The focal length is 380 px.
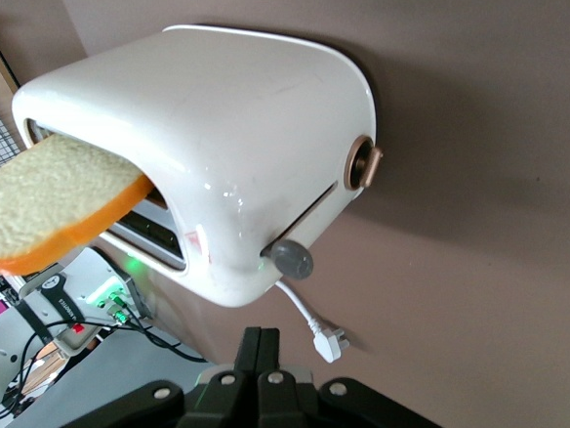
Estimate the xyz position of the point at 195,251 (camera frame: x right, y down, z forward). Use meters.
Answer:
(-0.050, 0.021, 0.212)

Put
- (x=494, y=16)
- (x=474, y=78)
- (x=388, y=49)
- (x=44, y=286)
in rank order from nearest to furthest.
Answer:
1. (x=494, y=16)
2. (x=474, y=78)
3. (x=388, y=49)
4. (x=44, y=286)

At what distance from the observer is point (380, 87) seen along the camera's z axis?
26.9 cm

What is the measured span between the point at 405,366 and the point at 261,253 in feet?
1.06

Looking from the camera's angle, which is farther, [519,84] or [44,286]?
[44,286]

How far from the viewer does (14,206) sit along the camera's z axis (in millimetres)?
217

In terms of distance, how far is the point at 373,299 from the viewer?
1.330ft

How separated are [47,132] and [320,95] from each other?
195 mm

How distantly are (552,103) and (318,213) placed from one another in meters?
0.15

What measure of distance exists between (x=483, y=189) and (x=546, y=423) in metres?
0.26

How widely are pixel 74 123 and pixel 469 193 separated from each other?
266 millimetres

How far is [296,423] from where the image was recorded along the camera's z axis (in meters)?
0.08

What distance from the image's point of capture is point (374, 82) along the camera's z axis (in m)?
0.27

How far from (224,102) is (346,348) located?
0.39 meters

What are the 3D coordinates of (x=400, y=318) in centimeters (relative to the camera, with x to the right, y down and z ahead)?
(12.2, 11.0, 39.7)

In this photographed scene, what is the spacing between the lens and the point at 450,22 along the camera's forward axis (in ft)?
0.72

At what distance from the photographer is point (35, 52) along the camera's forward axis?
54.1 cm

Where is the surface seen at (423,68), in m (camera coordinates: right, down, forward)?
(0.091, -0.096, 0.245)

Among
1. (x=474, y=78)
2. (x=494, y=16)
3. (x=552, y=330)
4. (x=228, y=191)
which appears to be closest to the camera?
(x=228, y=191)

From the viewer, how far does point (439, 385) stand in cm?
42.2

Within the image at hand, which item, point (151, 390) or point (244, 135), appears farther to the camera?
point (244, 135)

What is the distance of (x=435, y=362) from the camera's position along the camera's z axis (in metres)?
0.40
